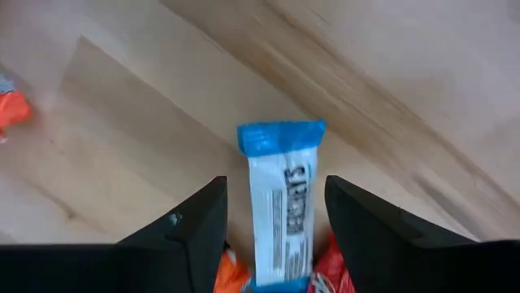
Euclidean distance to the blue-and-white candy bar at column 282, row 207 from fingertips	1.1 cm
